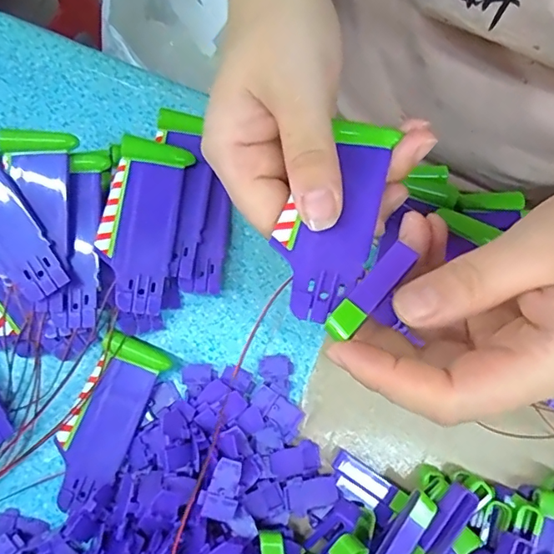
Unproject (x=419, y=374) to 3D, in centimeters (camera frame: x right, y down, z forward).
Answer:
(4.5, 3.1, 15.9)

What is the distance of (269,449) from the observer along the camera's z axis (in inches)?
10.05

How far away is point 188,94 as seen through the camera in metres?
0.30

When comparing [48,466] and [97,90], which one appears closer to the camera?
[48,466]

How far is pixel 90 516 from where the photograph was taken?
23.9 cm

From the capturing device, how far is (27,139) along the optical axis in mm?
250

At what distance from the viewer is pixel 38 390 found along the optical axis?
264mm

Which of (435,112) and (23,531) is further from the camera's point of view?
(435,112)

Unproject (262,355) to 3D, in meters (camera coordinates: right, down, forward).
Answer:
(-0.008, 0.042, 0.273)

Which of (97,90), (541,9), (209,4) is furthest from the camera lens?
(209,4)

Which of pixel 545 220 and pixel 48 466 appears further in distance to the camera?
pixel 48 466

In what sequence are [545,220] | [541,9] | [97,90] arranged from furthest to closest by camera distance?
[97,90]
[541,9]
[545,220]

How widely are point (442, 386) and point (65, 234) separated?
0.19 metres

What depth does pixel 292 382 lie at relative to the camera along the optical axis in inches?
10.70

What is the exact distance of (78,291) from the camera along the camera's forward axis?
0.836ft

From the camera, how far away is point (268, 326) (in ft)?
0.90

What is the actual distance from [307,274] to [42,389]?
0.17 m

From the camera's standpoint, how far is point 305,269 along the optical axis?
0.629ft

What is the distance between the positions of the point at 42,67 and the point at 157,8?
57.8 cm

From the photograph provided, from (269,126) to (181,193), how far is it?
8.9 centimetres

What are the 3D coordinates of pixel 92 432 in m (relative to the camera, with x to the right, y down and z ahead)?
(-0.094, 0.079, 0.257)

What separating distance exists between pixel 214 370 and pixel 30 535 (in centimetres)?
12.0
